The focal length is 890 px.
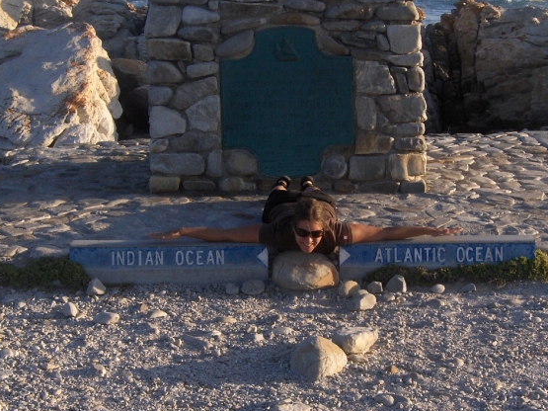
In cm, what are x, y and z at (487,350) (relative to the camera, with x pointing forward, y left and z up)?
(457, -111, -75)

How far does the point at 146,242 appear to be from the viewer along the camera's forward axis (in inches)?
218

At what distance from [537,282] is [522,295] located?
225mm

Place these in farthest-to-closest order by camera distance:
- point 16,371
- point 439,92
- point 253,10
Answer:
point 439,92 > point 253,10 > point 16,371

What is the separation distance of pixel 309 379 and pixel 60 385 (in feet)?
3.92

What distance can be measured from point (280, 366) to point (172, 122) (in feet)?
9.52

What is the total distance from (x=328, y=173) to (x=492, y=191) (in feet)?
4.36

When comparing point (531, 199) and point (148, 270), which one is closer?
point (148, 270)

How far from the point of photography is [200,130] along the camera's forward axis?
22.5 feet

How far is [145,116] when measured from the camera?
1100 centimetres

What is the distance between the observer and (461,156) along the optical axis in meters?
8.29

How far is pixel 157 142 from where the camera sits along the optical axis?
271 inches

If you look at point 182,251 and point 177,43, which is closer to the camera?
point 182,251

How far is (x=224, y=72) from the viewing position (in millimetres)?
6750

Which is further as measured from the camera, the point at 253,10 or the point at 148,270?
the point at 253,10

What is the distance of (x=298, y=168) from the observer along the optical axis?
6.95 m

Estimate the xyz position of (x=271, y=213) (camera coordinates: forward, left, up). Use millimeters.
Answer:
(5786, 18, -55)

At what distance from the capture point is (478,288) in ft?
17.5

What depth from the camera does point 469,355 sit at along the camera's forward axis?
451 centimetres

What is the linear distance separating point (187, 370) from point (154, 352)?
28 cm

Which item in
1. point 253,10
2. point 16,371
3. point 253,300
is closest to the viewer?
point 16,371

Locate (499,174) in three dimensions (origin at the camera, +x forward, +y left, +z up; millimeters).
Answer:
(7592, -1937, 268)

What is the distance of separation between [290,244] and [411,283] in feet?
2.54
